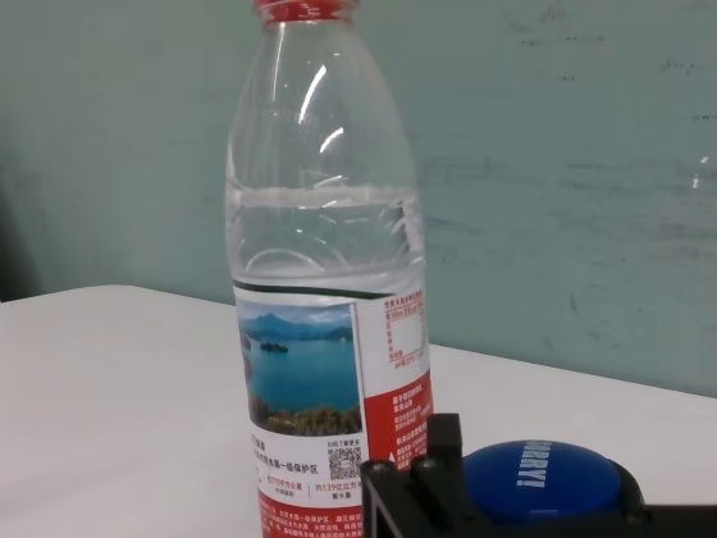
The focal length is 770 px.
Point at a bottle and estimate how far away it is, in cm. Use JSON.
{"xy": [323, 208], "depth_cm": 22.8}
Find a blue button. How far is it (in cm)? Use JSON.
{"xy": [528, 480], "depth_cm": 29.3}
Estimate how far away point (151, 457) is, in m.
0.429
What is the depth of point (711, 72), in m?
0.436
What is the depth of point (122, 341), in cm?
67.4
